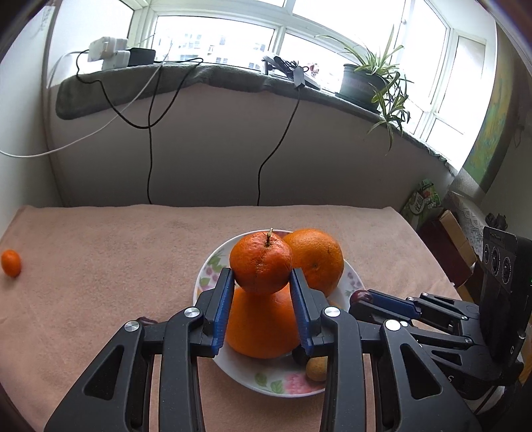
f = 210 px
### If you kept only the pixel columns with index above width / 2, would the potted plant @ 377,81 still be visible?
Yes.

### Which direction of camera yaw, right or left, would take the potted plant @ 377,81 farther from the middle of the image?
Left.

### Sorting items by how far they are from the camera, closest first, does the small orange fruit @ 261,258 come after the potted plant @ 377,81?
No.

